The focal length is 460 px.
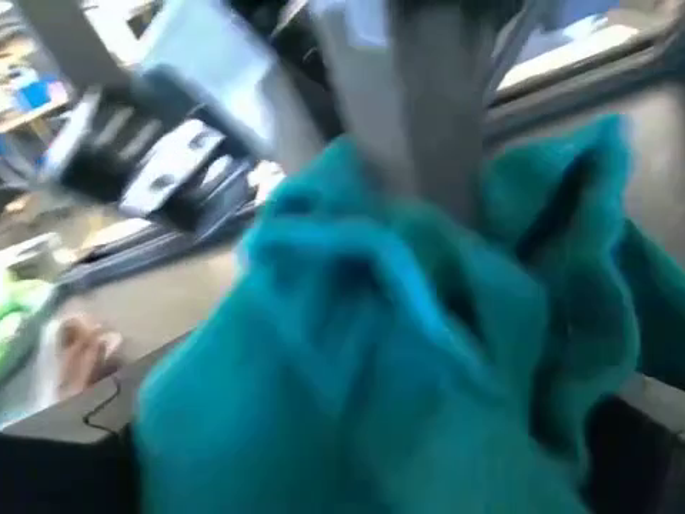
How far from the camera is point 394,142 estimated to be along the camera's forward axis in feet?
0.221

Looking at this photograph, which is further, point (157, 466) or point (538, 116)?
point (538, 116)

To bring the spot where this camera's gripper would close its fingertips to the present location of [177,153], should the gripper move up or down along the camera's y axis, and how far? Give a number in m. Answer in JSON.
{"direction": "up", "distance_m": 0.050}

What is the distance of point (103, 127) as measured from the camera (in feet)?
0.406

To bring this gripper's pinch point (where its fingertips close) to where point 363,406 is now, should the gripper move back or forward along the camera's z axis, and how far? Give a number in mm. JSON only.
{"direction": "back", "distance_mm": 52}

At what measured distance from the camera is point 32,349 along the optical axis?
1.038ft

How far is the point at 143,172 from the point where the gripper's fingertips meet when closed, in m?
0.082

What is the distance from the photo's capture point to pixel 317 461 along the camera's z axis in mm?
57

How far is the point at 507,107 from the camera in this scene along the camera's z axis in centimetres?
47.0

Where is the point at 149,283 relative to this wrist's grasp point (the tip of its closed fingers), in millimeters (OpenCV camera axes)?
(-213, 8, 377)

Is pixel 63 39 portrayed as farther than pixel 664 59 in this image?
Yes

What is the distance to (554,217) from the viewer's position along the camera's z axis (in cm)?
7.6

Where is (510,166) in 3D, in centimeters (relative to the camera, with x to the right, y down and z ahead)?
(2.8, -1.5, 7.9)

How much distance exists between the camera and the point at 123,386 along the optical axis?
6.9 centimetres

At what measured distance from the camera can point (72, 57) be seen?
2915mm

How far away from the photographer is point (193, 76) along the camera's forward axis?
90 mm

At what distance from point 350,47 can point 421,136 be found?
17 mm

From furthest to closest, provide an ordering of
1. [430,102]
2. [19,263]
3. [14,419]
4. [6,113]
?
1. [6,113]
2. [19,263]
3. [14,419]
4. [430,102]

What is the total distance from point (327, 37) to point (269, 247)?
0.109ft

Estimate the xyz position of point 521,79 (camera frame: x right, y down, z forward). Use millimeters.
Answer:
(194, -193, 509)

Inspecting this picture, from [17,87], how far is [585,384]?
4566mm

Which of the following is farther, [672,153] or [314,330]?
[672,153]

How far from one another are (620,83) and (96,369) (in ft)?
1.777

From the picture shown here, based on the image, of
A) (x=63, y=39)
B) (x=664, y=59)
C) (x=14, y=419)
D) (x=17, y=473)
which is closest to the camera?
(x=17, y=473)

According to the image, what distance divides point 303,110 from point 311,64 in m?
0.011

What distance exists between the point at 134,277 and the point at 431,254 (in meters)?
0.517

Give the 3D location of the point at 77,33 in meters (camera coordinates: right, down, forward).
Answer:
(-1.725, -1.454, 2.929)
